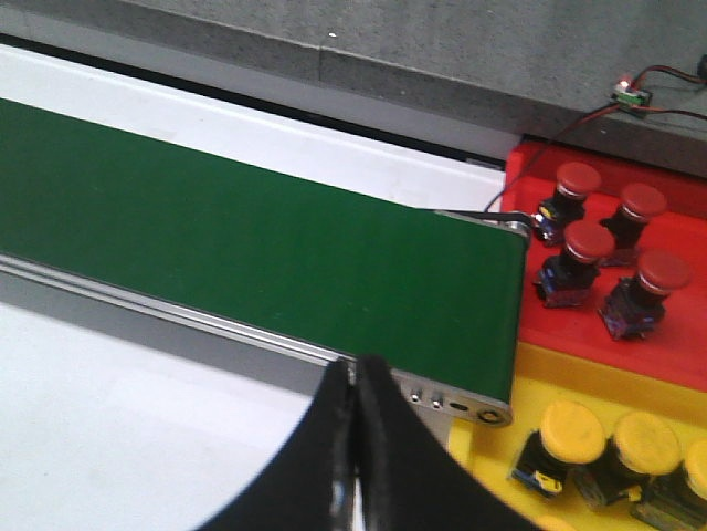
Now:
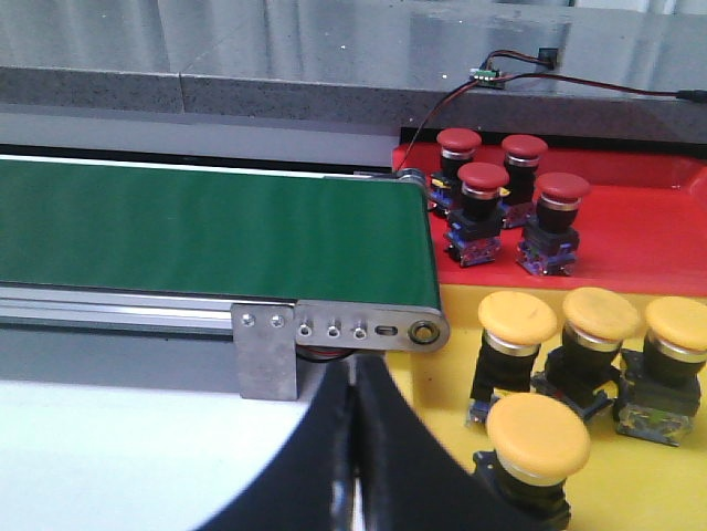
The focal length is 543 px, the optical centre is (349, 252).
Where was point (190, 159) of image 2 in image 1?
[315, 117]
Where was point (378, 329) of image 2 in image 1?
[452, 404]
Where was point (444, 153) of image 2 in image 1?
[560, 188]
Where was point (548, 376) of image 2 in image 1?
[587, 465]
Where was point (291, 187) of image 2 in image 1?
[404, 220]
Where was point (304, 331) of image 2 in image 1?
hidden
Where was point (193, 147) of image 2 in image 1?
[320, 107]
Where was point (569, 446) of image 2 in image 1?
out of view
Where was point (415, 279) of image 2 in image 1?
[495, 362]
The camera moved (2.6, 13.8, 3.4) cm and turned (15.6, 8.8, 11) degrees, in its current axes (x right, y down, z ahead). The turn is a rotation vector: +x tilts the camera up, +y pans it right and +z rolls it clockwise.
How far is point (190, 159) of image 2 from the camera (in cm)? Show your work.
Match in image 1: (315, 117)
Lens distortion: small
Without the rotation = (315, 117) rotated by (-15.6, -8.8, -11) degrees = (221, 282)
Parallax in y = 282 - 159 = 123 px
Pixels from centre = 282 - 252 = 30 px
Depth = (focal length * move down - pixels from centre * move ahead) / parallax = (543 * 13.8 - 30 * 3.4) / 123 = (7493.4 - 102) / 123 = 7391.4 / 123 = 60.1 cm
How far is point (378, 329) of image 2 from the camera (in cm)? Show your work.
Match in image 1: (452, 404)
Lens distortion: small
Without the rotation = (452, 404) rotated by (-15.6, -8.8, -11) degrees = (419, 557)
Parallax in y = 557 - 329 = 228 px
Pixels from centre = 557 - 252 = 305 px
Depth = (focal length * move down - pixels from centre * move ahead) / parallax = (543 * 13.8 - 305 * 3.4) / 228 = (7493.4 - 1037) / 228 = 6456.4 / 228 = 28.3 cm
